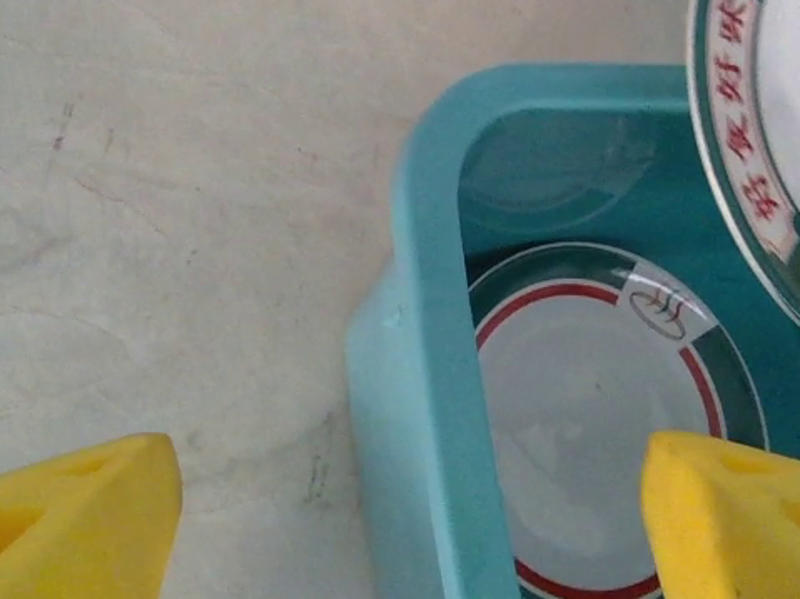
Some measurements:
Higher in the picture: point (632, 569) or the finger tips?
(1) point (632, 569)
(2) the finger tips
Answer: 2
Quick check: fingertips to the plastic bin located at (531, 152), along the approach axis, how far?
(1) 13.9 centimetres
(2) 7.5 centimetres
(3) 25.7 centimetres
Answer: 1
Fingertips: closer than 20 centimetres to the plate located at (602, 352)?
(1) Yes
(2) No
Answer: 2
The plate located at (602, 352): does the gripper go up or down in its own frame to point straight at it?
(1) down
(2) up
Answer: 1
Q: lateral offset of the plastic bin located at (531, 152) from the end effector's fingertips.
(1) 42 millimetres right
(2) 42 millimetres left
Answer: 1
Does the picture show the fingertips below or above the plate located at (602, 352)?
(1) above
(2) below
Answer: 2
